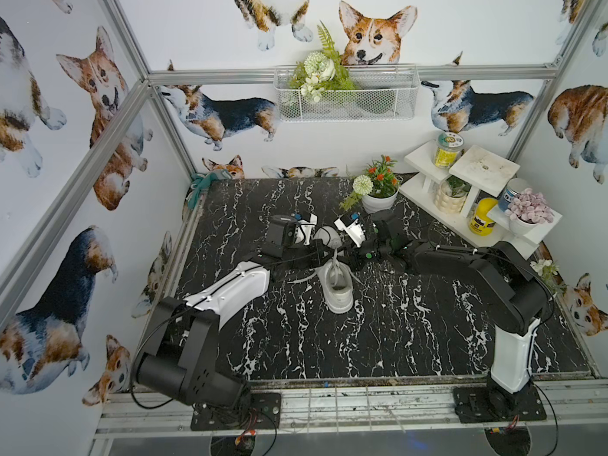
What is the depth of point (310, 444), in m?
0.73
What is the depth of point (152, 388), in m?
0.45
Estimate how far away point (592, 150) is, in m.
0.86
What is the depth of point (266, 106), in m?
1.04
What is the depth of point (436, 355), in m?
0.83
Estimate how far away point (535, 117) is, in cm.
105.3
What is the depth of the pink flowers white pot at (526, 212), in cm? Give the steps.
Real size: about 9.9 cm
Edge pixels: (518, 194), (535, 229)
Size in pixels = sqrt((535 - 518)^2 + (229 - 194)^2) = 39 px
Focal length: about 320 px
Distance from the camera = focal length * real size / size in pixels = 320 * 9.9 / 39 = 81.2 cm
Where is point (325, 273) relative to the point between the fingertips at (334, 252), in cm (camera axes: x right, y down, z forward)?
-2.5, 6.1, 1.1
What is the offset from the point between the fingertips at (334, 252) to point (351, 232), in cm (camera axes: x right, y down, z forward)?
4.3, -5.6, -4.0
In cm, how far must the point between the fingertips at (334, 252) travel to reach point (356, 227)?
9.6
